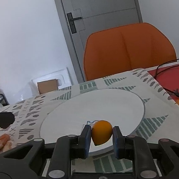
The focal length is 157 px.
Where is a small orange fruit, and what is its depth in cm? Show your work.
Pixel: (101, 132)
Edges: (101, 144), (102, 120)
Size in pixels = sqrt((102 - 101)^2 + (144 - 120)^2) = 24 px
Physical size ≈ 2.0 cm
Distance = focal length * physical size / size in pixels = 157 * 2.0 / 24 = 13.1 cm
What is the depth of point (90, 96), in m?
0.38
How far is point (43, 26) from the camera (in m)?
1.53
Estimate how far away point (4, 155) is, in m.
0.07
